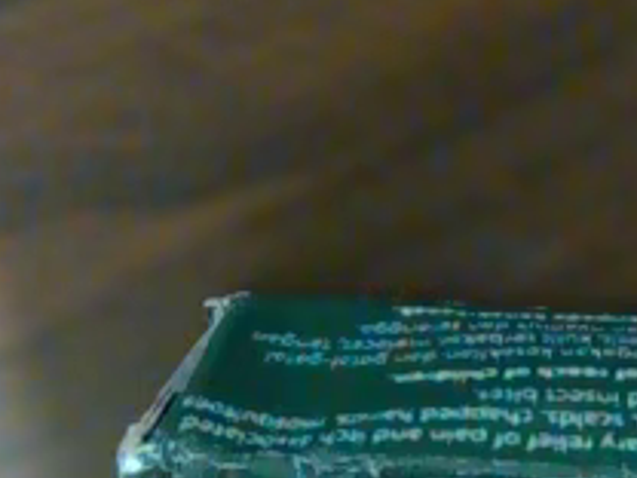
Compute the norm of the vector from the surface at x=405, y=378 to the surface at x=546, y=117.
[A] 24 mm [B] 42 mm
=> [A]
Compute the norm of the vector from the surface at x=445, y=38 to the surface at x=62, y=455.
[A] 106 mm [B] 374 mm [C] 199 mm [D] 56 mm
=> [D]
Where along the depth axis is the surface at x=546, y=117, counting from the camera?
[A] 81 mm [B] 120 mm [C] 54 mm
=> [A]
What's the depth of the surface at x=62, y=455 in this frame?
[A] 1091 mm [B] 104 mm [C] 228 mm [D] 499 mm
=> [B]
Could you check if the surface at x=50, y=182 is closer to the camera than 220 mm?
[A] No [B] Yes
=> [B]
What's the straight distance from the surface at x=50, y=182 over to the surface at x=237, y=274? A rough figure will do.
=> 18 mm
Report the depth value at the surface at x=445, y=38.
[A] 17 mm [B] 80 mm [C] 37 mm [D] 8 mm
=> [B]
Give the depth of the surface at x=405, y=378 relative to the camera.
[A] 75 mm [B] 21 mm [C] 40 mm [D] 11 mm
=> [A]
